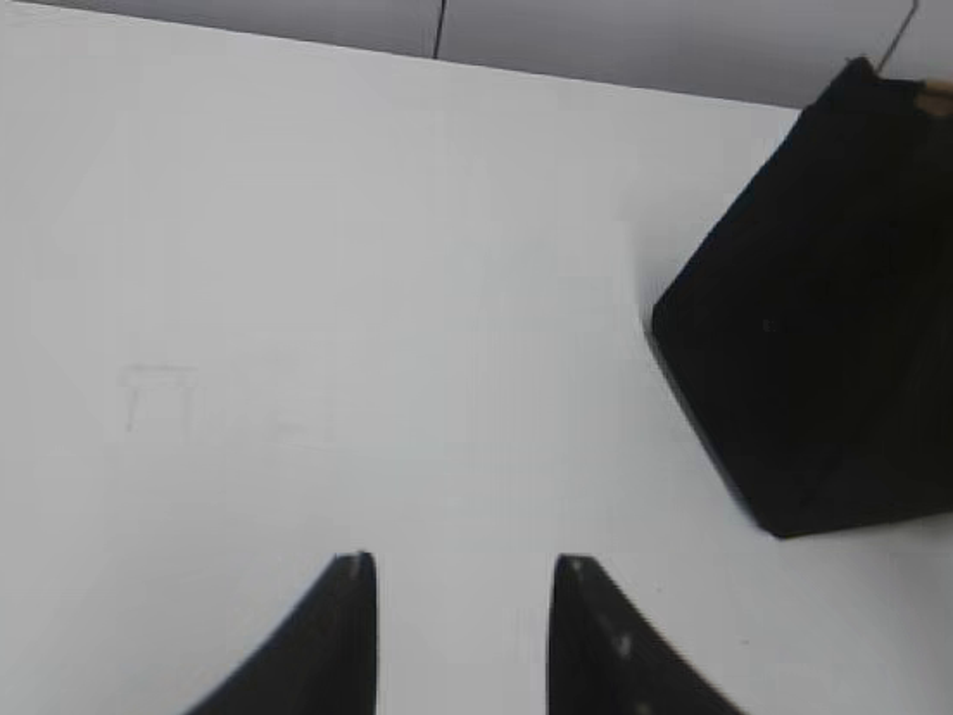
Q1. teleop check: sideways distance from claw to the bag @ <836, 318>?
A1. My estimate is 5.9 inches to the right.

Q2. The bag @ <836, 318>: how far in front of the fingers, along the direction the hand points?
A2. About 9.0 inches along the axis.

